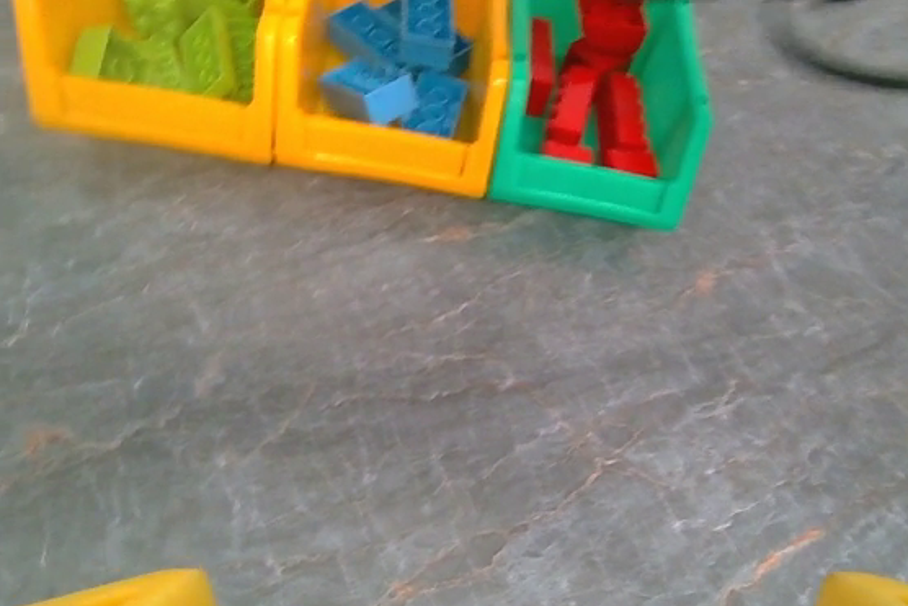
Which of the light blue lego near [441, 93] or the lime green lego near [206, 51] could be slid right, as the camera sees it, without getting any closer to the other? the light blue lego
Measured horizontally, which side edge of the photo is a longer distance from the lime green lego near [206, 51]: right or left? right
